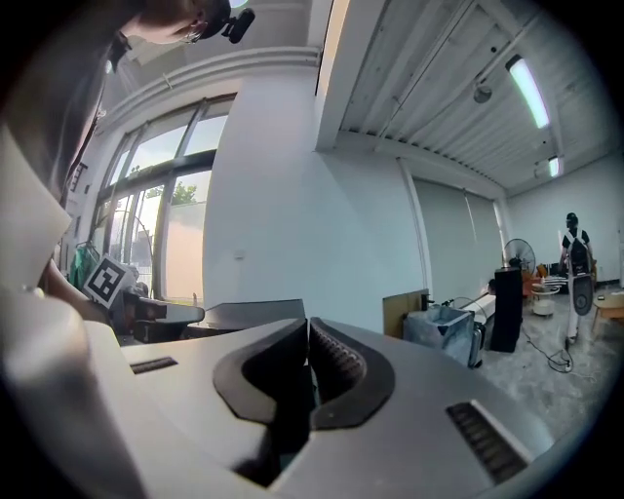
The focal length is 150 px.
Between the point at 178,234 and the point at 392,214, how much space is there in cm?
265.1

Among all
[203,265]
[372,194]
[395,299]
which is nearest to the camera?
[203,265]

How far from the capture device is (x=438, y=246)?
1.806 meters

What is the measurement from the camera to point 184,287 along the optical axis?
1.445m

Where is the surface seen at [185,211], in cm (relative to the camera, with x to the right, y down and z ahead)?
(-168.4, -47.1, 158.2)

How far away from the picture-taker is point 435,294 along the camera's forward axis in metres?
1.676

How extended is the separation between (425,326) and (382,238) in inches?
37.28

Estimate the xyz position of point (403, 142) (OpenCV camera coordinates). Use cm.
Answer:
(128.6, -148.9, 164.7)

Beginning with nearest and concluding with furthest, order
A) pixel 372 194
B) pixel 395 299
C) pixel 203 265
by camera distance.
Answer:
pixel 203 265, pixel 395 299, pixel 372 194

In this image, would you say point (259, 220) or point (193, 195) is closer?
point (259, 220)

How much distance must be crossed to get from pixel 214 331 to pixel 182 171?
7.750 ft

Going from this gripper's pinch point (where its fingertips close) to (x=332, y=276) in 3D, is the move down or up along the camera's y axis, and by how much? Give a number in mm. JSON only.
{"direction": "down", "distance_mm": 218}

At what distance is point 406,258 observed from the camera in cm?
149.6

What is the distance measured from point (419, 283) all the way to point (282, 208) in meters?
1.741

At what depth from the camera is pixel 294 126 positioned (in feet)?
5.119

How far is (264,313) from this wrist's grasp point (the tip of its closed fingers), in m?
0.748

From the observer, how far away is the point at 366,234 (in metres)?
1.464

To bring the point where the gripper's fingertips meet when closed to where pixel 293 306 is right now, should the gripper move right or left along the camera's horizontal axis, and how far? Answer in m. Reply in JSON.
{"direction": "left", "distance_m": 0.106}

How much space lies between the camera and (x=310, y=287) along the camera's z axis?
1316 millimetres

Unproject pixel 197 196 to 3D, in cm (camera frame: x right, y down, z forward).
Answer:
(-154.9, -68.7, 163.7)

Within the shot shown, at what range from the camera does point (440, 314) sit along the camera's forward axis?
49.27 inches

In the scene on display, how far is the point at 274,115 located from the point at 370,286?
7.929 ft

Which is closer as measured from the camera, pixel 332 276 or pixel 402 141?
pixel 332 276

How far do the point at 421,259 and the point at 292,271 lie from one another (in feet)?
4.935

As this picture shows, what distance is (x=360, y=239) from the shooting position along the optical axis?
4.746ft

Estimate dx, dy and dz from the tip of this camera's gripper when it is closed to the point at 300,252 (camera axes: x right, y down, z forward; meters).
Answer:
(-0.102, -0.002, 1.244)
